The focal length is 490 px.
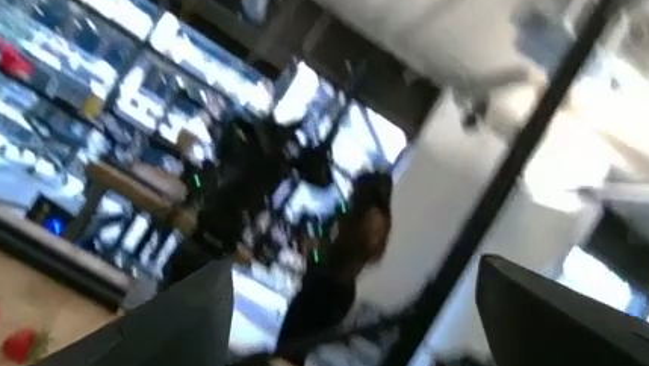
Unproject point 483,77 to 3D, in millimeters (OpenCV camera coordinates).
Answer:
(1463, -970, 4599)

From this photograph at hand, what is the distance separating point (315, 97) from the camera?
15.238 feet

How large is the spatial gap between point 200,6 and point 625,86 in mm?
3593

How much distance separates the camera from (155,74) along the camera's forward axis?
4402 mm

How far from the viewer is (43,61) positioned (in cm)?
427.1

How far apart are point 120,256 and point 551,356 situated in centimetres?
322.0

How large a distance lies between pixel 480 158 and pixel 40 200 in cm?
384.3

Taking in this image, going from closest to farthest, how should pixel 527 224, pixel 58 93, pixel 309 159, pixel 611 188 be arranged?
pixel 309 159
pixel 58 93
pixel 611 188
pixel 527 224

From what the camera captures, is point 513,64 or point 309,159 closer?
point 309,159

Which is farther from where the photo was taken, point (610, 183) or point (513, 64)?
point (610, 183)

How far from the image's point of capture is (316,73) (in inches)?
183.29

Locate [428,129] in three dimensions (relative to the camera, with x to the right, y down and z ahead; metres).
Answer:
(1.003, -0.517, 4.795)

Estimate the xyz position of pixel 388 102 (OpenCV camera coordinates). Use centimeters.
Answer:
(60.6, -77.8, 477.4)

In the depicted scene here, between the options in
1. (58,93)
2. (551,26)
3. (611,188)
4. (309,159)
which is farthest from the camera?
(611,188)

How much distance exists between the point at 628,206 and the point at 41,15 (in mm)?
5746

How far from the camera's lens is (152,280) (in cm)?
82.3

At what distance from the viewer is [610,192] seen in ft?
14.946

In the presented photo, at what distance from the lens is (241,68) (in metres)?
4.534

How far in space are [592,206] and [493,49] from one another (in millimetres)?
1954

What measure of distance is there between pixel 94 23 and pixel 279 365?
14.314 ft

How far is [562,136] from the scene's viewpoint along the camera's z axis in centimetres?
454.2

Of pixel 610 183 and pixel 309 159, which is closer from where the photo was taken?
pixel 309 159

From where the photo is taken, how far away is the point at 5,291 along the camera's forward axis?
0.582 m
